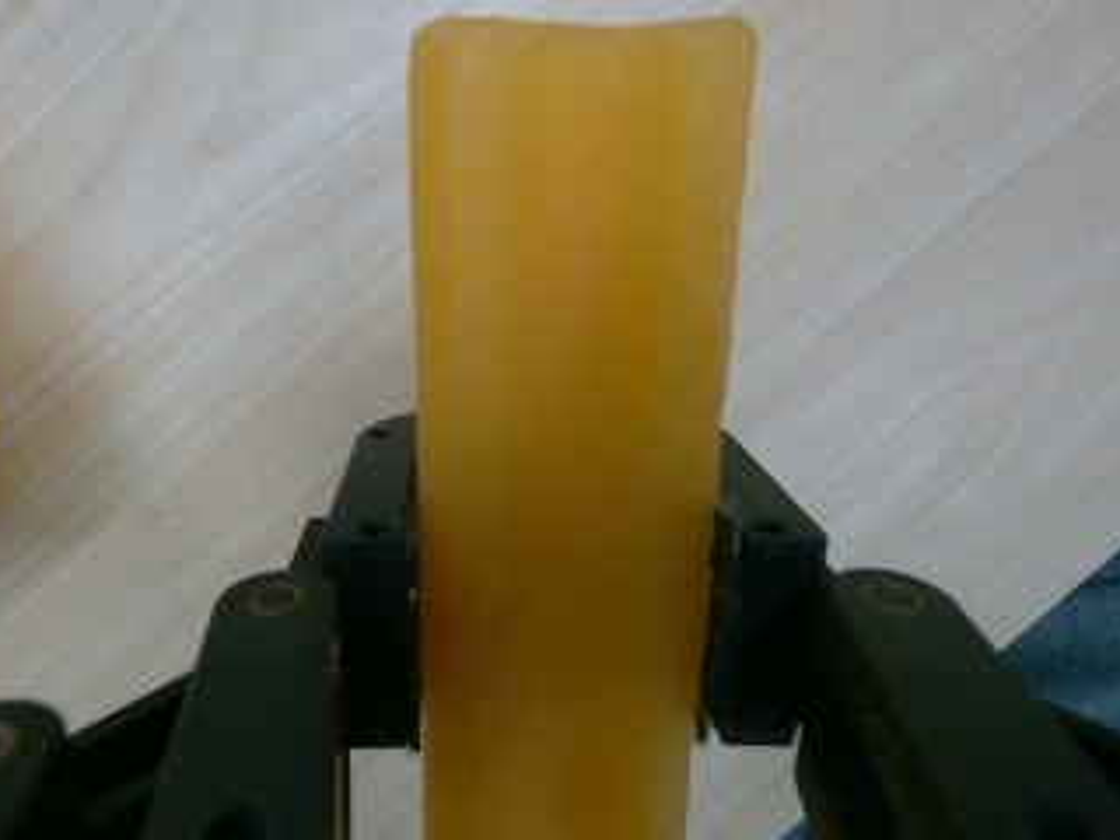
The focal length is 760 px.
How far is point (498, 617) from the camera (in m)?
0.07
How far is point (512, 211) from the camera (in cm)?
6.4
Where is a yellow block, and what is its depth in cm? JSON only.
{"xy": [575, 120], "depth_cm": 6.2}
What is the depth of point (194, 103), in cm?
18.2
